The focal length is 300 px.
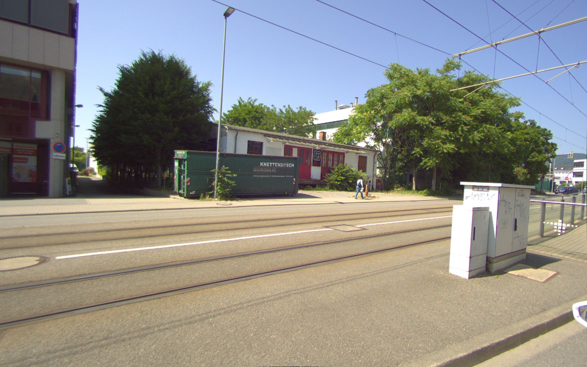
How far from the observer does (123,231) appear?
6.47 m

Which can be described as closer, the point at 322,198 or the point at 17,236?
the point at 17,236

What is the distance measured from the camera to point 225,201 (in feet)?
46.9

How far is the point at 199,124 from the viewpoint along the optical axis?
21.7 meters

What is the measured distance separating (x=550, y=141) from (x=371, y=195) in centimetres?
4488

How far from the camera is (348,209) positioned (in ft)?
40.6

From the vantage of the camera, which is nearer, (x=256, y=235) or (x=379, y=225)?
(x=256, y=235)

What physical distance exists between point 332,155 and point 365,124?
596 cm

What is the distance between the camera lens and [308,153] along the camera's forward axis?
88.1 ft

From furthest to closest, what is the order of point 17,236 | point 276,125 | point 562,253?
point 276,125 > point 562,253 > point 17,236

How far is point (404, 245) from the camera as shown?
20.9 ft

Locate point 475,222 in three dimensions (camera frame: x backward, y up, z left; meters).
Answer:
(-4.52, -0.54, -2.70)

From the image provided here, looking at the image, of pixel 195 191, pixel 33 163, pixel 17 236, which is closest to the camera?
pixel 17 236

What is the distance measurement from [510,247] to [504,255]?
0.22 metres

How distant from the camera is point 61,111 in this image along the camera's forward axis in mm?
17015

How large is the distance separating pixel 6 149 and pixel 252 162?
16.8 metres

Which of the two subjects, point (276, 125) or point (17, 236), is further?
point (276, 125)

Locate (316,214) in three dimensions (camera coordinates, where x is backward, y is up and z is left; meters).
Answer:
(-10.41, -0.95, -0.73)

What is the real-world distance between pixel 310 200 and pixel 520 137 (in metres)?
34.6

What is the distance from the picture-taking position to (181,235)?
6.23 metres

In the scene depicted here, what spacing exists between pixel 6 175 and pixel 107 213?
18.0 meters

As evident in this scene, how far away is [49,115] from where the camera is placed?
1672 centimetres

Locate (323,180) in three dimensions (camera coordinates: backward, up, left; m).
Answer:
(-26.25, 0.44, -2.40)
